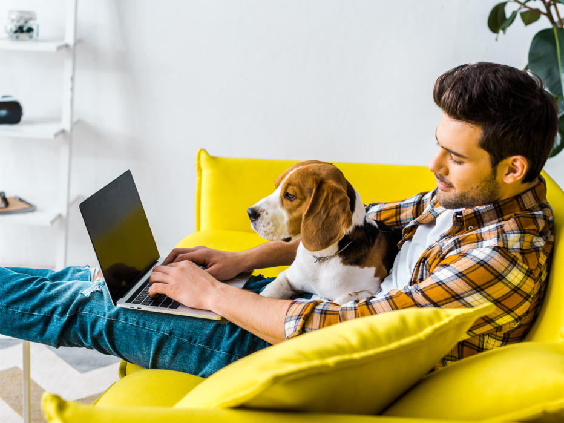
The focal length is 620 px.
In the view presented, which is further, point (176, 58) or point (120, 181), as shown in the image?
point (176, 58)

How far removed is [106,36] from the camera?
2910 mm

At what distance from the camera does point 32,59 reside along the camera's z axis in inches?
116

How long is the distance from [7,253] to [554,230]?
2761 mm

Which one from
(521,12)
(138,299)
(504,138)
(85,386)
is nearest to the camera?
(504,138)

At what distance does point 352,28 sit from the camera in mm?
2815

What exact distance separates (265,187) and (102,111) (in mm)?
1114

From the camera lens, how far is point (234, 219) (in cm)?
238

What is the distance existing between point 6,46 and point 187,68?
2.53 feet

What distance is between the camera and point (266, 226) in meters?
1.55

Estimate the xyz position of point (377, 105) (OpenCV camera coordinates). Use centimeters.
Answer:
(45, -50, 291)

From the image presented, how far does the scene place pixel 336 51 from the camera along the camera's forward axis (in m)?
2.85

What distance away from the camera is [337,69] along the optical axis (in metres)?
2.87

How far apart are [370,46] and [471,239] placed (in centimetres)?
177

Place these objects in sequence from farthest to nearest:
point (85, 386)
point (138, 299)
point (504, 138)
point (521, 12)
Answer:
point (521, 12) > point (85, 386) > point (138, 299) > point (504, 138)

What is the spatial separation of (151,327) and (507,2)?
78.1 inches

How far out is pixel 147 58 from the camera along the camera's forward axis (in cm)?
293

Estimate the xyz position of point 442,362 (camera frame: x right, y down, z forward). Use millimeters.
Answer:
(329, 309, 1254)

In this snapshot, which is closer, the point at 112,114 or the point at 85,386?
the point at 85,386

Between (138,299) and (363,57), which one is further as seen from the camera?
(363,57)

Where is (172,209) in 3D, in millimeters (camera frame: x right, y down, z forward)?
(-556, -9, 3156)

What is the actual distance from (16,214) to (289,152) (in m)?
1.29

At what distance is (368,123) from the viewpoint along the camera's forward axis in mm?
2933
